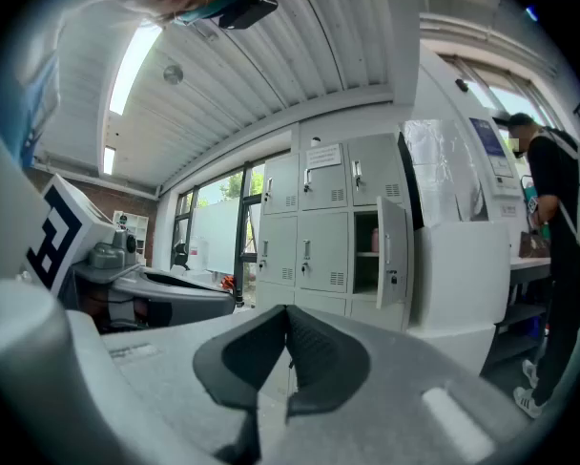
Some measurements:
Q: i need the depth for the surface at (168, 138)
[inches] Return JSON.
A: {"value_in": 70.0}
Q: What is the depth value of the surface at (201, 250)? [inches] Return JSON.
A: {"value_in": 64.7}
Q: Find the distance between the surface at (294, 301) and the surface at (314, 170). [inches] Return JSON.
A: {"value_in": 31.9}
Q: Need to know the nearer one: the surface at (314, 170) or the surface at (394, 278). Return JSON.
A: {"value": "surface at (394, 278)"}
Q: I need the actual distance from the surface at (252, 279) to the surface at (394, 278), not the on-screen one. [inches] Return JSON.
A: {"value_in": 76.7}
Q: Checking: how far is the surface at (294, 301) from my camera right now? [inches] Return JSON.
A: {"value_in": 31.8}
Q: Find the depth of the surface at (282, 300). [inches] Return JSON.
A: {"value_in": 33.2}
